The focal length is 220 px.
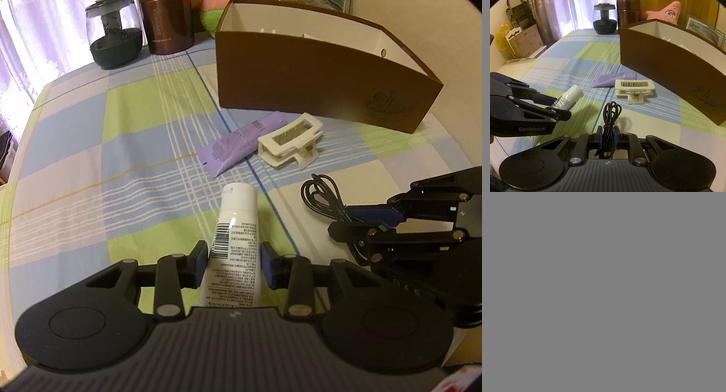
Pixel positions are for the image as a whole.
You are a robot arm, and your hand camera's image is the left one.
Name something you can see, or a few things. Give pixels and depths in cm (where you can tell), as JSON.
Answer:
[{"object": "brown cylinder", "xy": [167, 25], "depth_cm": 35.4}, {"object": "cable", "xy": [322, 192]}, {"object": "white hair clip", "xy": [290, 140], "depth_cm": 25.5}, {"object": "white tube", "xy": [235, 238], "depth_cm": 14.7}, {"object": "open brown box", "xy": [325, 87], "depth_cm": 25.5}, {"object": "purple tube", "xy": [241, 140], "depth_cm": 24.9}]

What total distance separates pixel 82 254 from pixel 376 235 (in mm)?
265

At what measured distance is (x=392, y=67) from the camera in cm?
20.2

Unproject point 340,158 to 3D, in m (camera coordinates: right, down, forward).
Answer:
(0.135, -0.044, 0.262)

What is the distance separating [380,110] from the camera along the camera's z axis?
0.882 feet

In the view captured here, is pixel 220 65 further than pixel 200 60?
No

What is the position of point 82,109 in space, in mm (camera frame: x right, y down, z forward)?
(-272, -147, 313)

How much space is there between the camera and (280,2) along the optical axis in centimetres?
32.2

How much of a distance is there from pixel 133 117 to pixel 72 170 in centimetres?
11.9

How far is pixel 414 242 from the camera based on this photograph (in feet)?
0.304

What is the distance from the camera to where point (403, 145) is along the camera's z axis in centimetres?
28.0

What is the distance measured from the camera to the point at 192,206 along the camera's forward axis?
0.228 metres

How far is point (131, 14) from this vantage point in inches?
12.85

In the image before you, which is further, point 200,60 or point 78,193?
point 200,60

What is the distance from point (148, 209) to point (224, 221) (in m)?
0.107

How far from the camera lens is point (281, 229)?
216 millimetres

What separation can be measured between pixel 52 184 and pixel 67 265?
0.124m

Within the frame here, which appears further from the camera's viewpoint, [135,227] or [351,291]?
[135,227]
